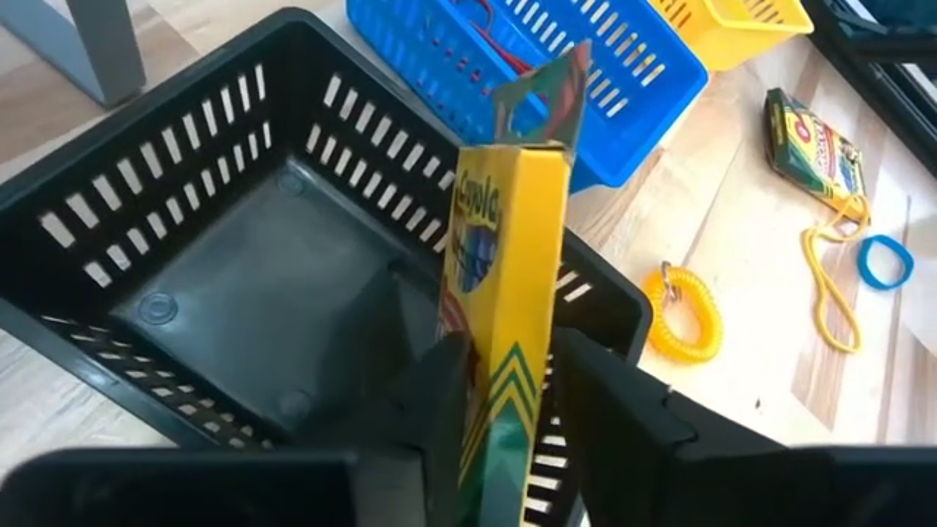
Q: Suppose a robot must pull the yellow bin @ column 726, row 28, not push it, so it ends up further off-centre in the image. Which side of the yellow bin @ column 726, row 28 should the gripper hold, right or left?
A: right
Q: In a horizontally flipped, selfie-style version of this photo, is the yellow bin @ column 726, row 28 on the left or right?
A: left
